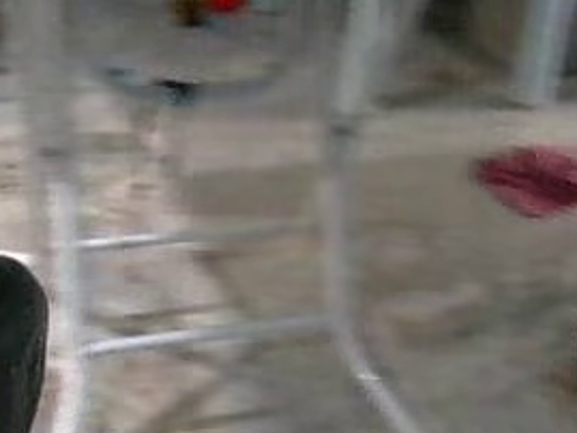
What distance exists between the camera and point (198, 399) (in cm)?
112.4

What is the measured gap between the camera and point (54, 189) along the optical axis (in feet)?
3.155

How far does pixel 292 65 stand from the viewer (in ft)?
3.369

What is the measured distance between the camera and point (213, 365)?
3.869ft

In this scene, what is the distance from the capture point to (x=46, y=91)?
899 millimetres
